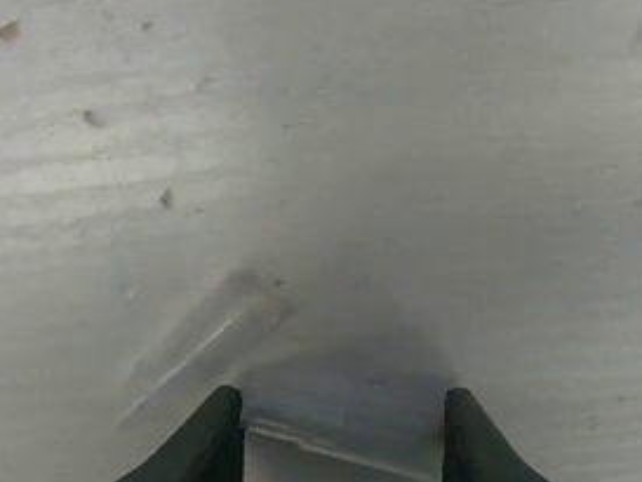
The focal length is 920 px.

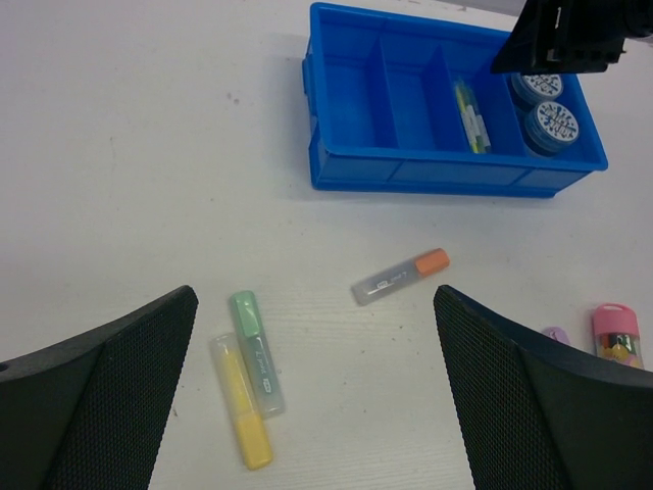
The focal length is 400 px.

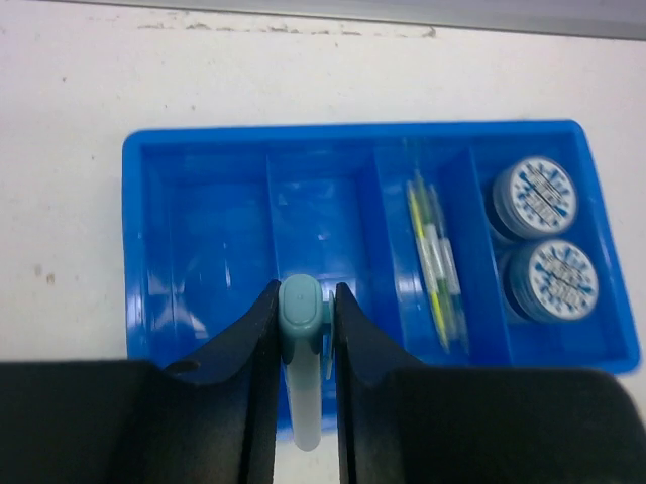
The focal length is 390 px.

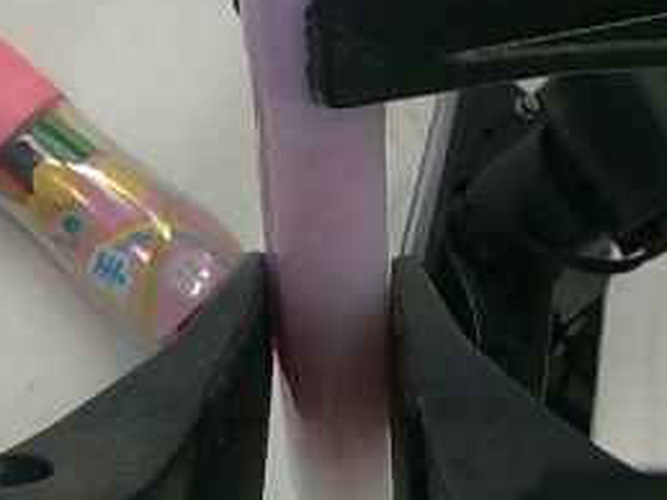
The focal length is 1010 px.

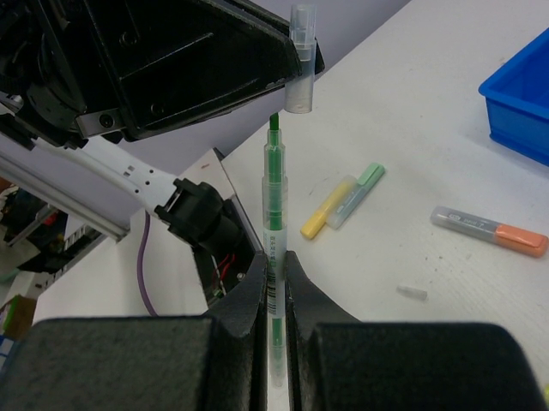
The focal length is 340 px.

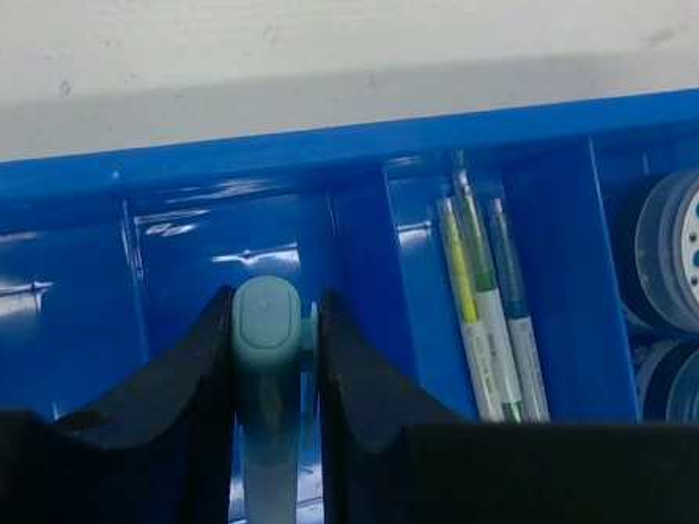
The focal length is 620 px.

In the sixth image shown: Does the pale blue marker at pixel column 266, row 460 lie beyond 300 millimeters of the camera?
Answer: Nope
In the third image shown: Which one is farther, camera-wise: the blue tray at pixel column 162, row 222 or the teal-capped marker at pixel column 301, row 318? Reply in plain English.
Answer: The farther one is the blue tray.
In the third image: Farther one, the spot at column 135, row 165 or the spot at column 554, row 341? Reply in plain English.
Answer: Probably the spot at column 554, row 341.
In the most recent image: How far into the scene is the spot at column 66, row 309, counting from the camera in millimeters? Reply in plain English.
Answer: Looks like 220 millimeters.
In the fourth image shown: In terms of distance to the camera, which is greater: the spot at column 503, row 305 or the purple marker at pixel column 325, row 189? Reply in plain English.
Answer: The spot at column 503, row 305.
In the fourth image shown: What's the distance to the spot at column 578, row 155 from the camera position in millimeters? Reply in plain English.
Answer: The spot at column 578, row 155 sits about 393 millimeters away.
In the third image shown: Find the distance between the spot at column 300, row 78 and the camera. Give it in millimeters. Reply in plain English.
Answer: About 367 millimeters.
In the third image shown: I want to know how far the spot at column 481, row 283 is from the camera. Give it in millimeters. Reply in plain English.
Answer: The camera is 317 millimeters from the spot at column 481, row 283.
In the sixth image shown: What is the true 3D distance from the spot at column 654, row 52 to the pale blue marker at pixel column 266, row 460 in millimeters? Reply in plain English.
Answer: Close to 285 millimeters.
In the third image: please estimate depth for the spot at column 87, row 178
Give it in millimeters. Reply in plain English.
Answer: I'd say 314 millimeters.
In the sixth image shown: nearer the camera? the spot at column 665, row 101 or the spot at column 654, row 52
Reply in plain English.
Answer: The spot at column 665, row 101 is the nearer one.
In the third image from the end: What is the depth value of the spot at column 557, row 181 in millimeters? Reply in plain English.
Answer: Roughly 415 millimeters.
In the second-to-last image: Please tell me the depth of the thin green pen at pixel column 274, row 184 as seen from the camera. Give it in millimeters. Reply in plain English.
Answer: I'd estimate 129 millimeters.
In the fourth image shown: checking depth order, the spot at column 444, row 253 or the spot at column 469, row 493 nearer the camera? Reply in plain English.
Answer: Should be the spot at column 469, row 493.
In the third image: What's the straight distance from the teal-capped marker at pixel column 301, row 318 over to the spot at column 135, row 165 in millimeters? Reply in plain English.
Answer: Just about 180 millimeters.
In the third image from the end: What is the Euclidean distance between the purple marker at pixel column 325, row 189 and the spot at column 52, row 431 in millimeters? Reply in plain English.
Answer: Somewhere around 43 millimeters.
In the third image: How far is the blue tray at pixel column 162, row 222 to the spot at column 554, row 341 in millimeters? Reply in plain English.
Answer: About 337 millimeters.
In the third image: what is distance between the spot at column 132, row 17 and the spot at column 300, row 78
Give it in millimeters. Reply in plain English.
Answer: Around 156 millimeters.
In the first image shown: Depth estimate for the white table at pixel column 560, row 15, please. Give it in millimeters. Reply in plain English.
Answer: 124 millimeters.
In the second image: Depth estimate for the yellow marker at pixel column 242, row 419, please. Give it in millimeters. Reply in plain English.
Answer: About 344 millimeters.
